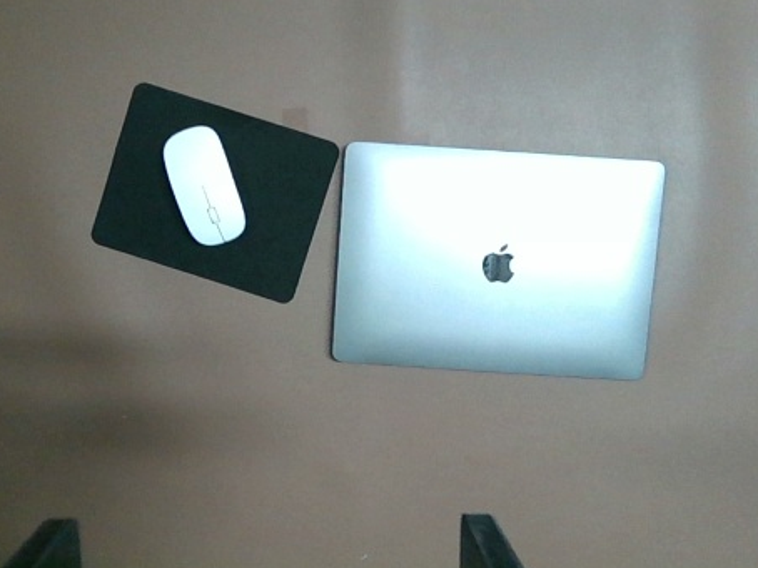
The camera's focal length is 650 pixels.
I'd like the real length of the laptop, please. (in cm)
approx. 30.1cm
